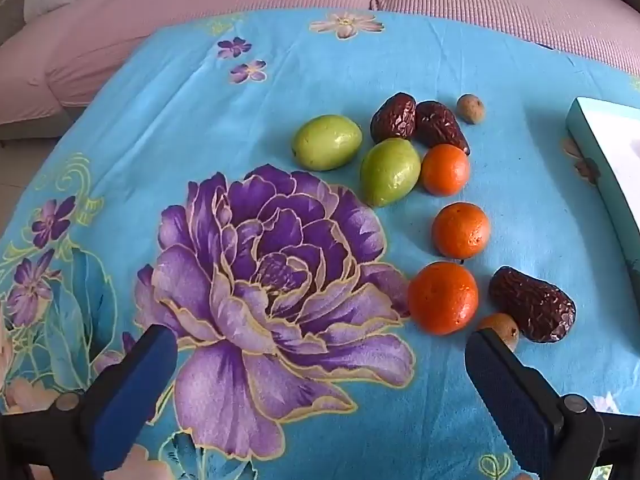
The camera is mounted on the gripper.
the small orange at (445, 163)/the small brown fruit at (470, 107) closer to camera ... small orange
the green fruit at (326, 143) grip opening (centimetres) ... 5
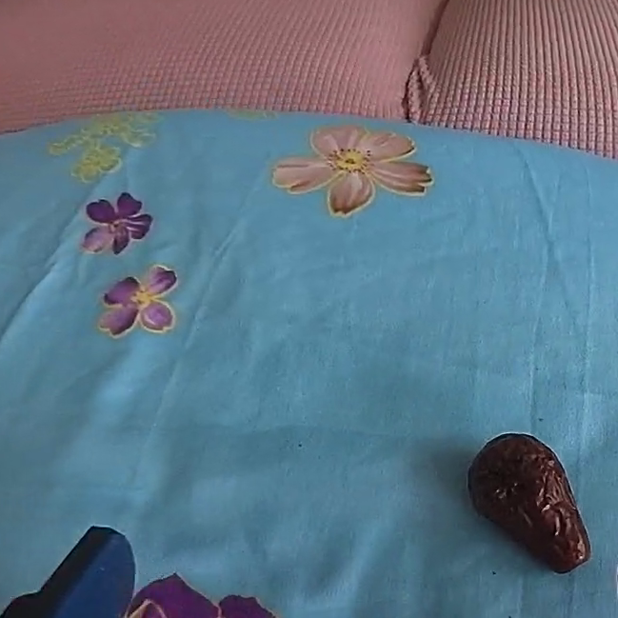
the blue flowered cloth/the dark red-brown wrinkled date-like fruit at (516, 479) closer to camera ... dark red-brown wrinkled date-like fruit
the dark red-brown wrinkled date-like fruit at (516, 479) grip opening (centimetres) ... 3
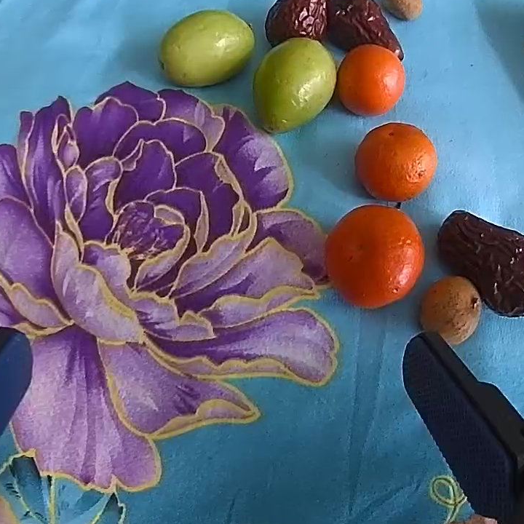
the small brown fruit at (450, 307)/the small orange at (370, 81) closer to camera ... small brown fruit
